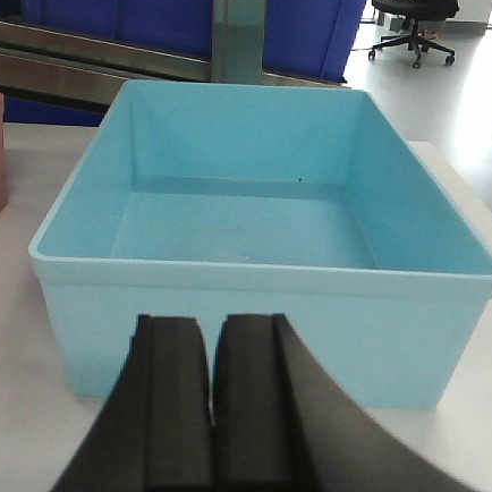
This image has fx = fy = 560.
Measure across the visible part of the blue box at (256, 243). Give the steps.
Actual span ≈ 24.0 cm
Endpoints: (36, 235), (489, 252)
Span in the image = √((489 - 36)² + (252 - 235)²) = 453 px
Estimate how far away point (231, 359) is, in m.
0.10
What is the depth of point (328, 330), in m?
0.30
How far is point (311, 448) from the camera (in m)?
0.07
